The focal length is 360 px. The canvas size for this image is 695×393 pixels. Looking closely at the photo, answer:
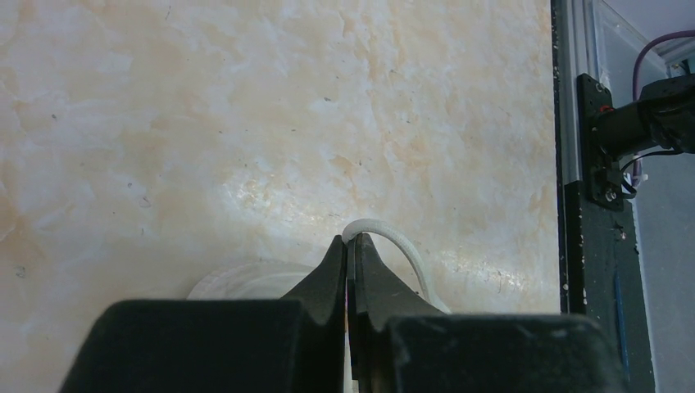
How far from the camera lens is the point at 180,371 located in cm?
3.0

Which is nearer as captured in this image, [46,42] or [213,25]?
[46,42]

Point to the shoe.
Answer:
[238,282]

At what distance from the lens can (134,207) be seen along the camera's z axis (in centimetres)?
21.0

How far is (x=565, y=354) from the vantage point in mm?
31

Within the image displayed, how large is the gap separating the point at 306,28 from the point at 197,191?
171 millimetres

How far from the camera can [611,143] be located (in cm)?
45.4

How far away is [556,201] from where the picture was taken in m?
0.417

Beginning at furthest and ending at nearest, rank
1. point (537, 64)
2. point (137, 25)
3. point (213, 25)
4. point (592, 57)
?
point (592, 57)
point (537, 64)
point (213, 25)
point (137, 25)

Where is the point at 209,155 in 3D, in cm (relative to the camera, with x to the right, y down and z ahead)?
(-9.7, -2.8, 23.9)

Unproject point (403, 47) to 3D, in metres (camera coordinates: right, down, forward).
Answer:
(0.051, -0.150, 0.356)

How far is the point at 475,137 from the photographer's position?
0.375 m

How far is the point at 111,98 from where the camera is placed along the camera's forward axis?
0.218 metres

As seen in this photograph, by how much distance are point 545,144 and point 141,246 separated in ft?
1.438

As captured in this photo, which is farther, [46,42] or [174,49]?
[174,49]

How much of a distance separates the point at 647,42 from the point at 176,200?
873 mm

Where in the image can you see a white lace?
[402,246]

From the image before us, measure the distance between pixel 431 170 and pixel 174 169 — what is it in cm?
21.7

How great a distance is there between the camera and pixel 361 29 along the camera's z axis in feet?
1.097
